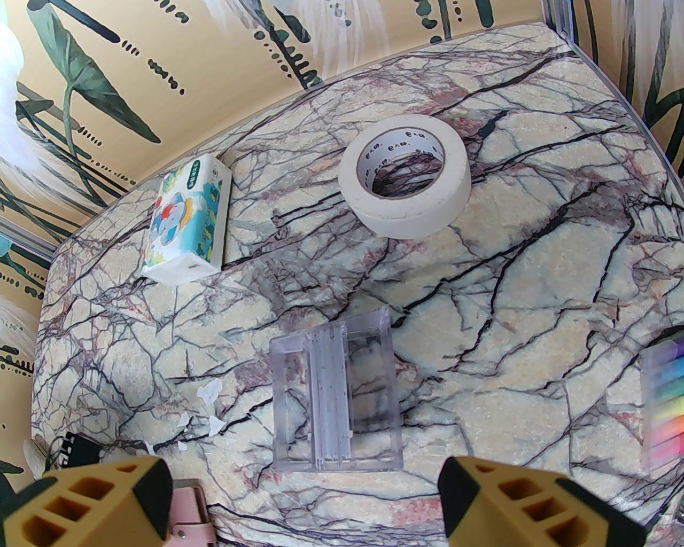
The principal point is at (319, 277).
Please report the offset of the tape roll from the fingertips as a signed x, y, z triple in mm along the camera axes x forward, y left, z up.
(234, -91, 147)
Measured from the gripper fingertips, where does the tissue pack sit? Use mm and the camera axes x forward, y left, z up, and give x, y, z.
(273, 134, 104)
